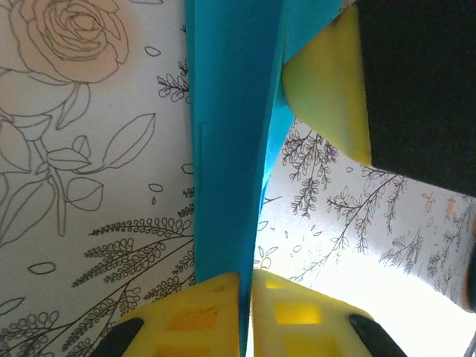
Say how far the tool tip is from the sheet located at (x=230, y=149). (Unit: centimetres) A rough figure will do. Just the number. 4
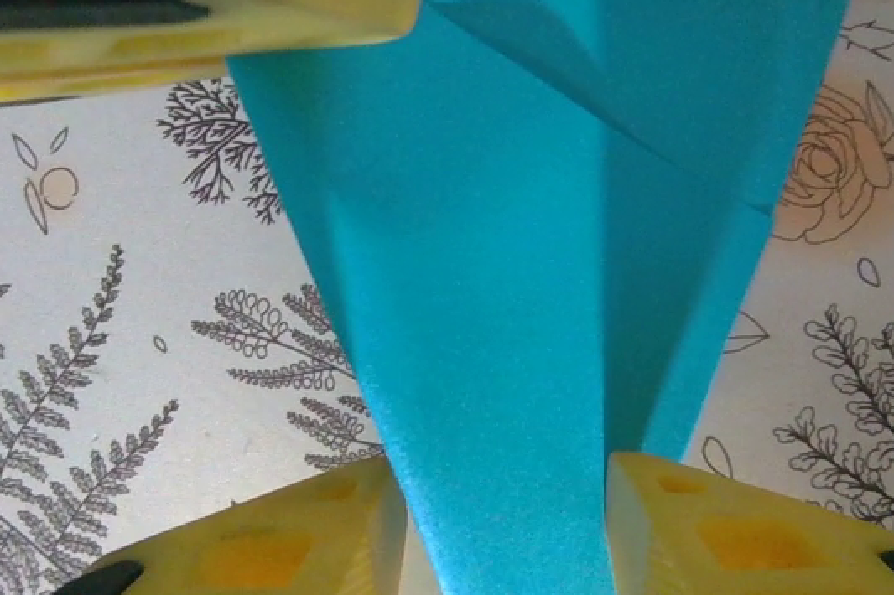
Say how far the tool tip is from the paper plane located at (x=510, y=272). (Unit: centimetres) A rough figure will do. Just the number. 3
